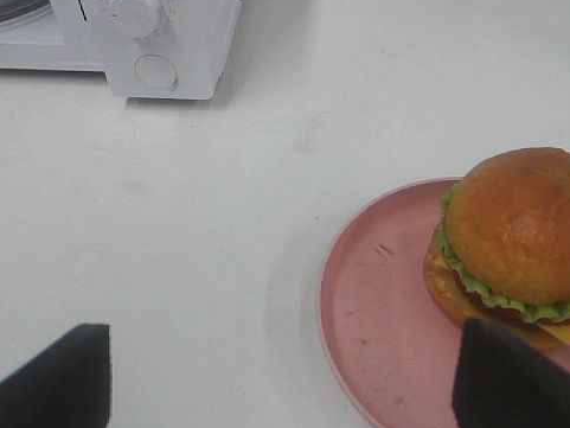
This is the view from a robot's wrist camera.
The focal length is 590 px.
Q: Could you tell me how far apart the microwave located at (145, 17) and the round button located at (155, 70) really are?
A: 64 mm
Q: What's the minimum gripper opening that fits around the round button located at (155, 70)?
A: 35 mm
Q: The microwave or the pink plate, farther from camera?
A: The microwave
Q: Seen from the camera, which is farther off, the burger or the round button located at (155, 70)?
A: The round button
